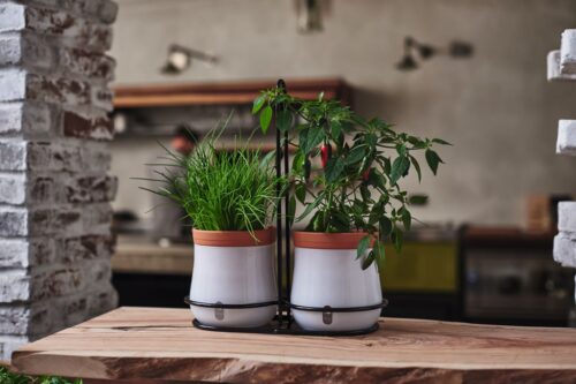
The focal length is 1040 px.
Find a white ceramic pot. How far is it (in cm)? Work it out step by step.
Location: (333, 281)
Endpoints: (310, 232), (353, 330)
Size in pixels = √((353 - 310)² + (330 - 232)²) = 107 px
True size ≈ 14.1 cm
Depth = focal length × true size / size in pixels = 1040 × 14.1 / 107 = 137.0 cm
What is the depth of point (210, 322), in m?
1.419
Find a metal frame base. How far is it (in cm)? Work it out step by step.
Location: (283, 322)
Endpoints: (194, 320), (378, 324)
Size in pixels = √((378 - 194)² + (324 - 320)²) = 184 px
True size ≈ 25.2 cm
Depth = focal length × true size / size in pixels = 1040 × 25.2 / 184 = 142.4 cm
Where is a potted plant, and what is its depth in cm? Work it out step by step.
Location: (342, 203)
Endpoints: (338, 102), (347, 330)
Size in pixels = √((347 - 338)² + (330 - 102)²) = 228 px
True size ≈ 30.4 cm
Depth = focal length × true size / size in pixels = 1040 × 30.4 / 228 = 138.7 cm
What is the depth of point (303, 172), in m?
1.404
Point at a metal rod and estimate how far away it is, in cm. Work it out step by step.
Location: (279, 213)
Endpoints: (279, 80), (281, 322)
Size in pixels = √((281 - 279)² + (322 - 80)²) = 242 px
True size ≈ 33.5 cm
Depth = focal length × true size / size in pixels = 1040 × 33.5 / 242 = 144.0 cm
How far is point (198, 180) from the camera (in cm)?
143.4
